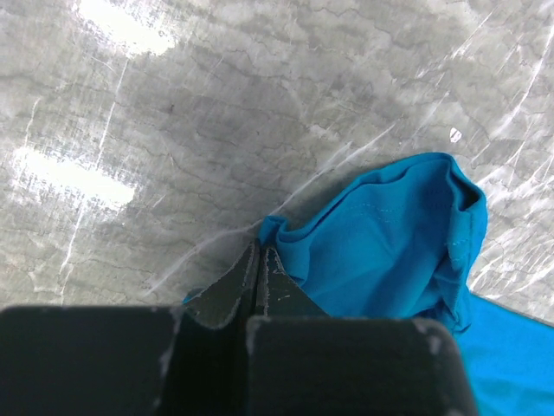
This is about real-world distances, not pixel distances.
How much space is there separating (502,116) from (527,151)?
27 millimetres

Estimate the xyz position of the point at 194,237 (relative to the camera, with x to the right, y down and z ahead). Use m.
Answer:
(-0.035, 0.012, 0.144)

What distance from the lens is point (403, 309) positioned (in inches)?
6.65

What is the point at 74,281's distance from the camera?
5.41 inches

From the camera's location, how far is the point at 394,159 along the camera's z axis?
155 millimetres

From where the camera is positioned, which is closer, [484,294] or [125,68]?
[125,68]

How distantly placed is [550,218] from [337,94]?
0.15 metres

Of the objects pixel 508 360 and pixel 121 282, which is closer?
pixel 121 282

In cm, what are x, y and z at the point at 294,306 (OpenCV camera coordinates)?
(0.5, 2.3, 8.1)

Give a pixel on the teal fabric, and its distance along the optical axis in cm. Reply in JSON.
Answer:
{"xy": [389, 234], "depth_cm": 16.4}

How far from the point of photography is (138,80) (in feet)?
0.39

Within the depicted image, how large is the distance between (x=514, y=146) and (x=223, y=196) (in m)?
0.15

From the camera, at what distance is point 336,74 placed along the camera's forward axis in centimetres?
13.5

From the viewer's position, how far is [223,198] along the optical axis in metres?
0.14

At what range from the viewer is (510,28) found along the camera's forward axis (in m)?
0.15

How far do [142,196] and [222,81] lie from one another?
0.176 ft

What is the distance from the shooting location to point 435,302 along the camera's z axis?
0.578 feet

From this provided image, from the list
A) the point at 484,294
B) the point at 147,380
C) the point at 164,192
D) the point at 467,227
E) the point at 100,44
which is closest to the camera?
the point at 147,380
